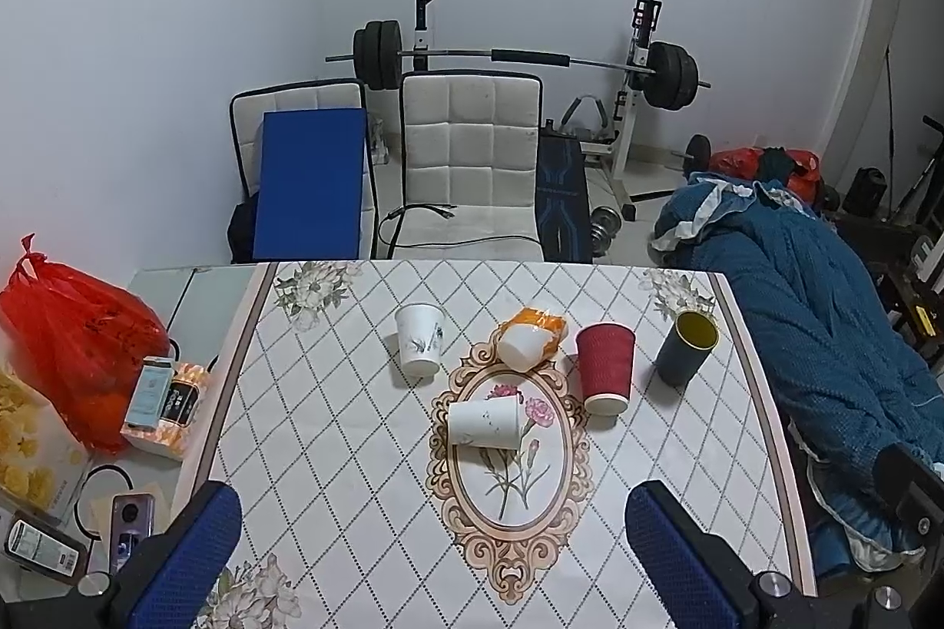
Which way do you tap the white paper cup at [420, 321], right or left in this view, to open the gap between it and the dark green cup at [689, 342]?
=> Left.
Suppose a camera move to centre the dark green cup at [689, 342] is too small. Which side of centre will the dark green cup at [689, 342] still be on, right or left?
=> Right.
